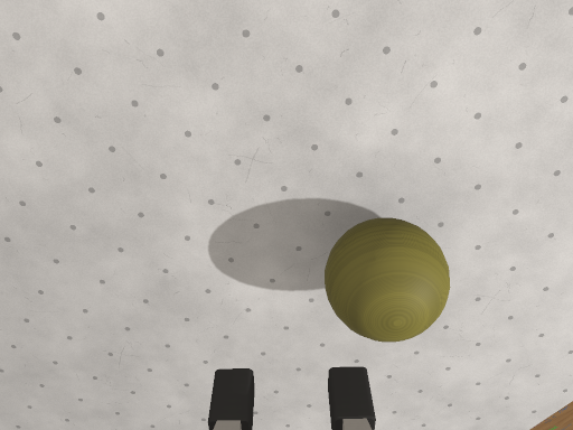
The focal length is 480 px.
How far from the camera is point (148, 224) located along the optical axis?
28.6 cm

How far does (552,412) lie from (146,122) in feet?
1.21

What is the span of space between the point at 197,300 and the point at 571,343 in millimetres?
260

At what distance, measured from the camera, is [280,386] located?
1.193ft

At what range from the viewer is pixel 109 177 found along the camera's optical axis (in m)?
0.27

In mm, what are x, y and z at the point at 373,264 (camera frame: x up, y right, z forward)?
(-24, 42, 235)

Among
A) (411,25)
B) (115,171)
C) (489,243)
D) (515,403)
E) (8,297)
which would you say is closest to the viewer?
(411,25)

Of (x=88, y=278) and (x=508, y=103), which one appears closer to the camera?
(x=508, y=103)

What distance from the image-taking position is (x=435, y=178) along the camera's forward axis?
0.883ft

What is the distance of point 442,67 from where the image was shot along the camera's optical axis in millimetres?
237

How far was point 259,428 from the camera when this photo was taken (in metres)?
0.39

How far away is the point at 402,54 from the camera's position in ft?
0.77

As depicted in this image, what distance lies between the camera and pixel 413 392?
0.37 m

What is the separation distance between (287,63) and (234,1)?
37 mm

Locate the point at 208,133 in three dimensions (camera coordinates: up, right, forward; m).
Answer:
(0.043, -0.041, 0.255)

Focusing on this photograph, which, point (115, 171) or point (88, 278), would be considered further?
point (88, 278)

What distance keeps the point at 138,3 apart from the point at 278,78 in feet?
0.24

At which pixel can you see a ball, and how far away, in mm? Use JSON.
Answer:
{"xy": [387, 279], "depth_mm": 232}
